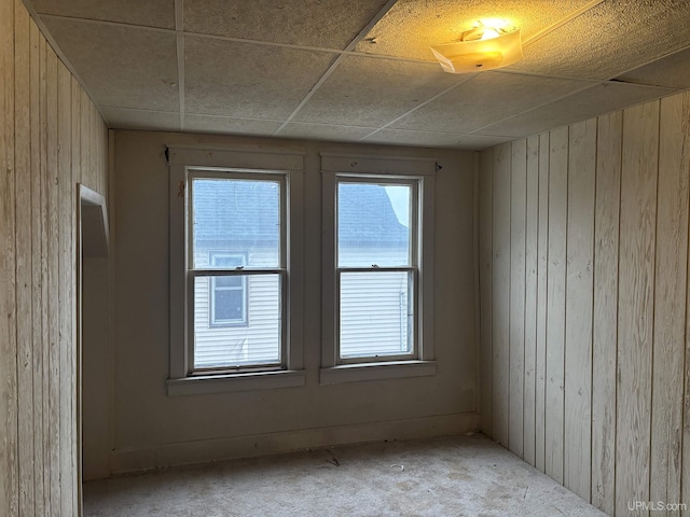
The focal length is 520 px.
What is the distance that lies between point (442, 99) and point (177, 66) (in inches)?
50.5

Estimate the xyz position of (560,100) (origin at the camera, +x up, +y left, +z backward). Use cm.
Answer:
(80, -110, -262)

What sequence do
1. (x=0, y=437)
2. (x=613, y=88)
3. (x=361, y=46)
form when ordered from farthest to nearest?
(x=613, y=88) → (x=361, y=46) → (x=0, y=437)

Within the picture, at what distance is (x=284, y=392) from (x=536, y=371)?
1782 mm

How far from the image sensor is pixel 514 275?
3.74 m

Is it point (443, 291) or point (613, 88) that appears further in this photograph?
point (443, 291)

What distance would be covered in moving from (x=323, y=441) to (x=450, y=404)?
3.49ft

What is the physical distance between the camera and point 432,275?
4070 mm

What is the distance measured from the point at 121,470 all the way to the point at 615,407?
3089mm

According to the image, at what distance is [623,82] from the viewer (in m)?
2.31

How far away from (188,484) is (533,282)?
2.62 metres

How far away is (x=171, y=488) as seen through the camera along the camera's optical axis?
10.5 feet

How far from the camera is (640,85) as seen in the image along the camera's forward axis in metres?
2.36

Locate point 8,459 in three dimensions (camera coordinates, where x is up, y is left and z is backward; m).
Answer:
(-0.54, 0.91, -1.39)

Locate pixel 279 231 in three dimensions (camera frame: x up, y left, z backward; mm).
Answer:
(202, 480, -3789)

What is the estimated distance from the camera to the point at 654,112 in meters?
2.60

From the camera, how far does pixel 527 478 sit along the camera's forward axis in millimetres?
3346

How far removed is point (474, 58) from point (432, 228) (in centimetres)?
233

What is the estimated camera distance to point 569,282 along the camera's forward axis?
3.21 m

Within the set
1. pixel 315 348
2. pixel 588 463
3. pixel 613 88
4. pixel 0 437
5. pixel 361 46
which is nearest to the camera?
pixel 0 437

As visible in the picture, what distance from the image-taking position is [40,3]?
1567 mm

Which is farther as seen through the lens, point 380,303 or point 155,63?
point 380,303

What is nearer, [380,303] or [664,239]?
[664,239]
